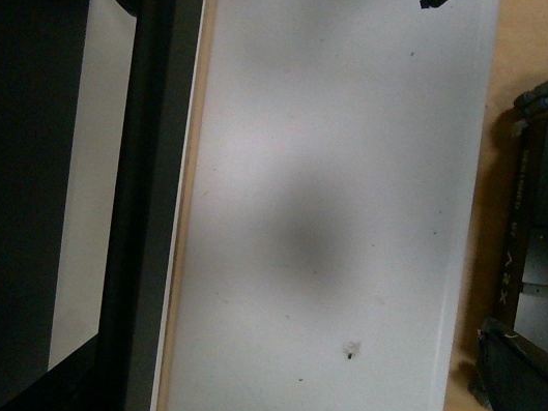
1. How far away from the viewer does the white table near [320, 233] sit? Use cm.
Close to 23.2 centimetres.
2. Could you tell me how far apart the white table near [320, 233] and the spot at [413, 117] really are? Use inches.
Around 3.1 inches.
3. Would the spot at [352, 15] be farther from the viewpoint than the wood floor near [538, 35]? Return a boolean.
false
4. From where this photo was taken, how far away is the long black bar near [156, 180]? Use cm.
Maybe 7.4 centimetres.
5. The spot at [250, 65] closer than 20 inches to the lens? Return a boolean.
true
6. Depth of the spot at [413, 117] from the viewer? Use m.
Its depth is about 0.223 metres.
